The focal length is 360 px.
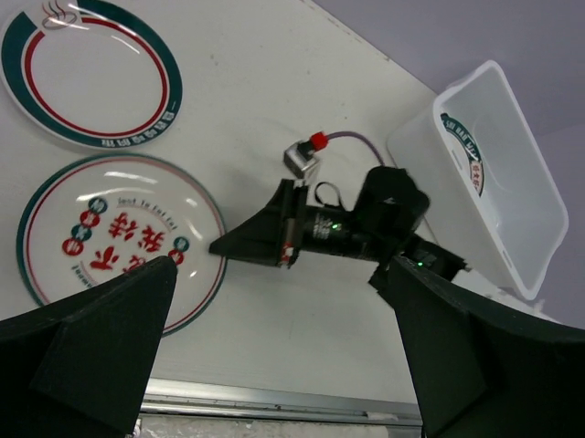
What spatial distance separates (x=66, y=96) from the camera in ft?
1.375

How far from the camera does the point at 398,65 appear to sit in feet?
2.596

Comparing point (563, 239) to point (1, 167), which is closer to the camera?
point (1, 167)

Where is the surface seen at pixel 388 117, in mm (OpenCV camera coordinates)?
(192, -220, 733)

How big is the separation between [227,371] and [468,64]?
0.791 metres

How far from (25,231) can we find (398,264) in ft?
1.302

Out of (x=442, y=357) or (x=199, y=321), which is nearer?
(x=442, y=357)

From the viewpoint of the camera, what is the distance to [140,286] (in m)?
0.117

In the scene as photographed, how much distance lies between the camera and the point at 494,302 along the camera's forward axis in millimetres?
93

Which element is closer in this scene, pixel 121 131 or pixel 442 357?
pixel 442 357

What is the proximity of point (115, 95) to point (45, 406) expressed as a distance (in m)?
0.462

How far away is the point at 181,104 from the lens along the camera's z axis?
1.643 feet

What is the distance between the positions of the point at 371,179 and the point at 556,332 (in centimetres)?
29.9

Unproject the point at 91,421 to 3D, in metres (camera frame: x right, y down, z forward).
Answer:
(-0.051, 0.050, 0.089)

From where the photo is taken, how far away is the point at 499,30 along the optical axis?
2.276ft

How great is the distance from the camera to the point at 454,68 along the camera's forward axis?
31.50 inches

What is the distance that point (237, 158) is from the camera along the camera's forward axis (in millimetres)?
535
